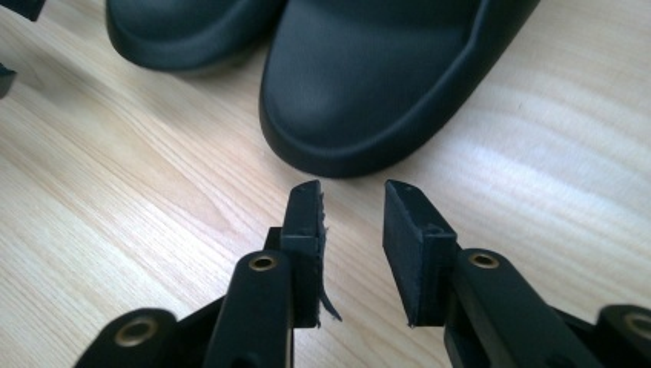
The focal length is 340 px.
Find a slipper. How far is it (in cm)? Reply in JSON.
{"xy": [171, 34], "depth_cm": 14.4}
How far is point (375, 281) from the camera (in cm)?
14.1
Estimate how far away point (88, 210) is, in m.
0.168
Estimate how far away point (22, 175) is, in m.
0.178
